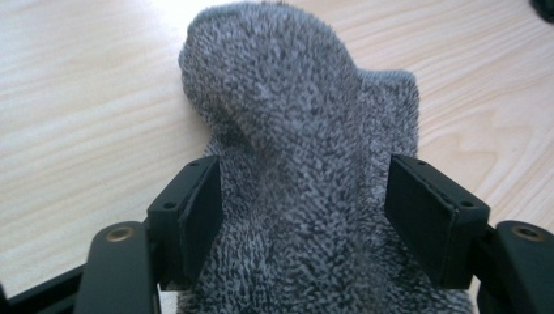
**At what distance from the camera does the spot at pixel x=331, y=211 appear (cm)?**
9 centimeters.

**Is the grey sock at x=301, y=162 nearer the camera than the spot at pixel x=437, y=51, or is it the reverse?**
The grey sock at x=301, y=162.

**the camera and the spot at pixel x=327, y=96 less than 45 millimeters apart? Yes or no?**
No.

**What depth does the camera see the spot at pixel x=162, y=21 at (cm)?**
20 centimeters.

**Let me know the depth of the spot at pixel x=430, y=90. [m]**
0.19 meters.

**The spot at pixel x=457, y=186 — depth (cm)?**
8 centimeters.

